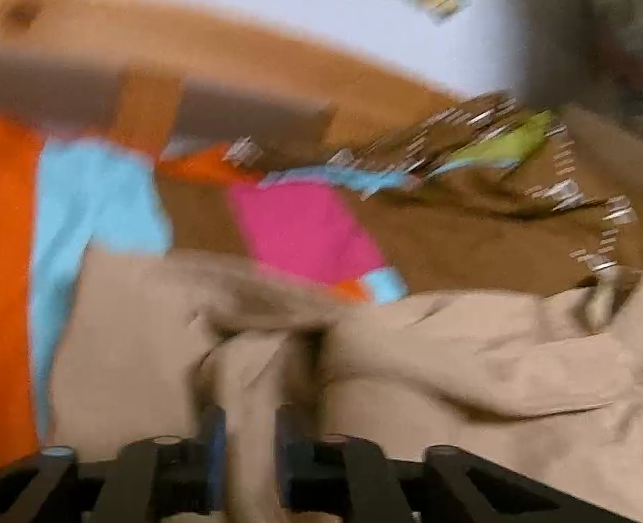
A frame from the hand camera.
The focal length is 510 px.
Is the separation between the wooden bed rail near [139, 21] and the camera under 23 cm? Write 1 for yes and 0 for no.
0

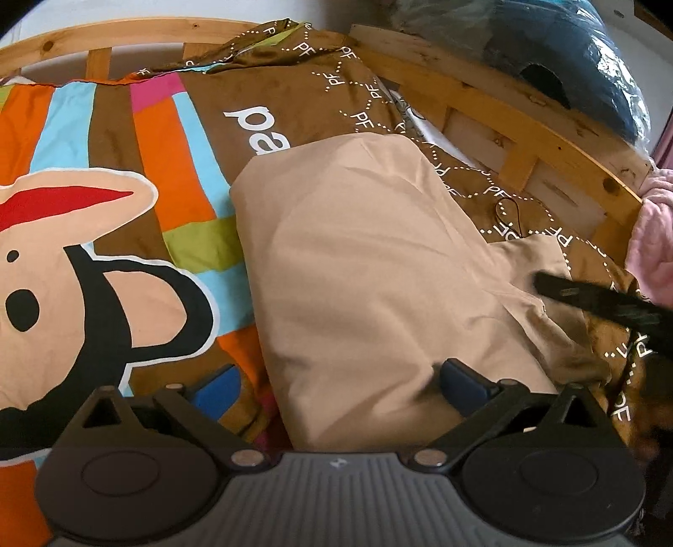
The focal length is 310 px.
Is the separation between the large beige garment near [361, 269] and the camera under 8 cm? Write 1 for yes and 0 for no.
0

